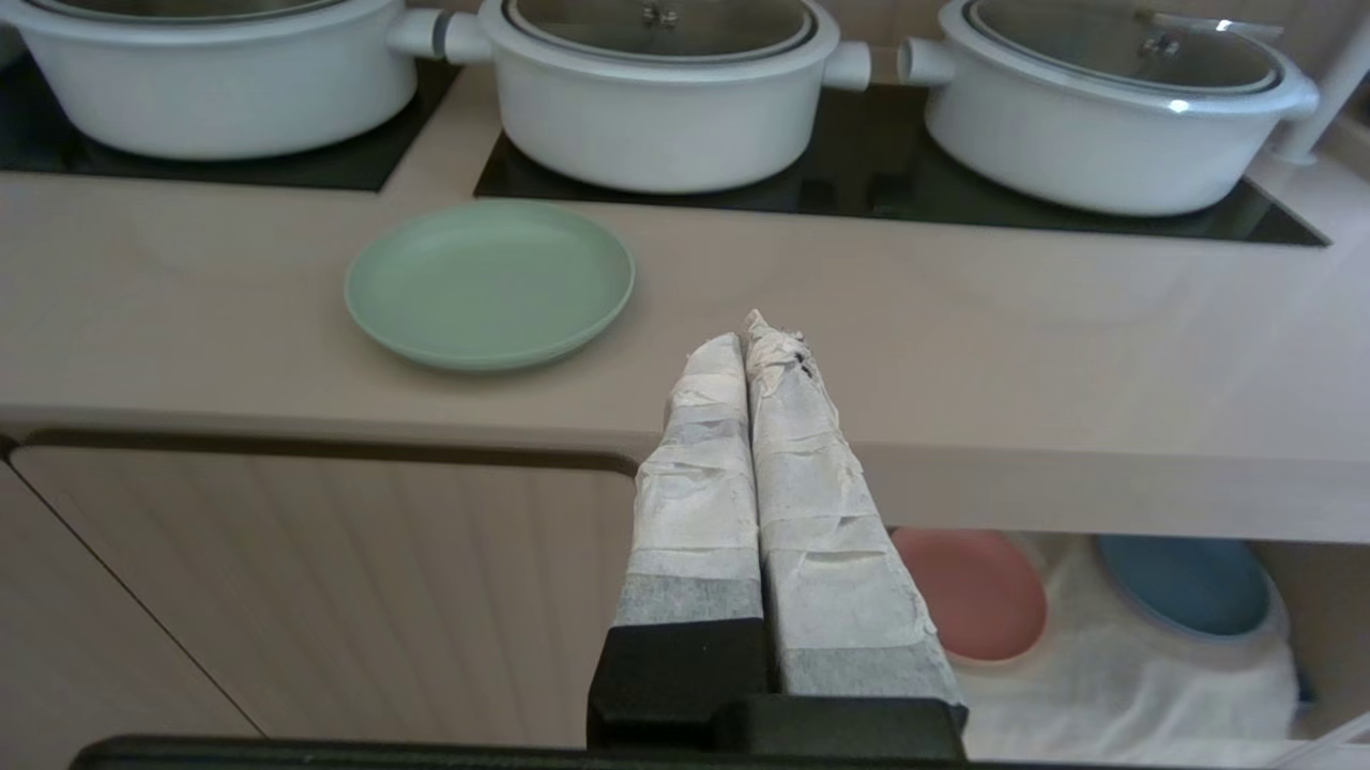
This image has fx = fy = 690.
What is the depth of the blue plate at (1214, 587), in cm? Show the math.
Physical size ≈ 18.6 cm
Edges: (1114, 583), (1270, 590)
Size in the image = √((1270 - 1114)² + (590 - 583)²) = 156 px
Depth = focal length · physical size / size in the image = 690 · 18.6 / 156 = 82.3 cm
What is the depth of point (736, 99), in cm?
56.5
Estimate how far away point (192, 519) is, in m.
0.465
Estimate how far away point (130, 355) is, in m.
0.439
